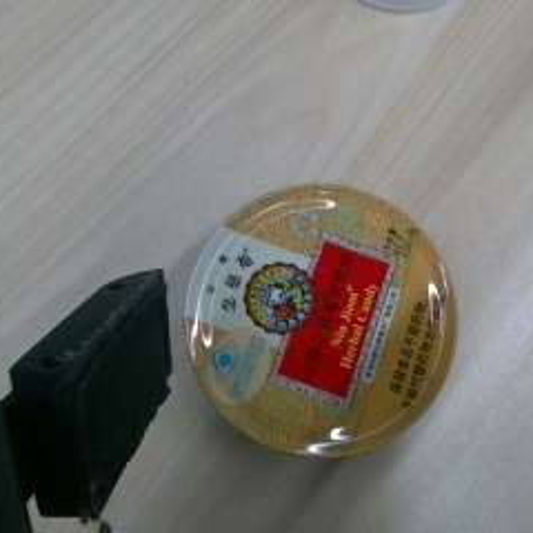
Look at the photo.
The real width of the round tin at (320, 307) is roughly 0.069m.
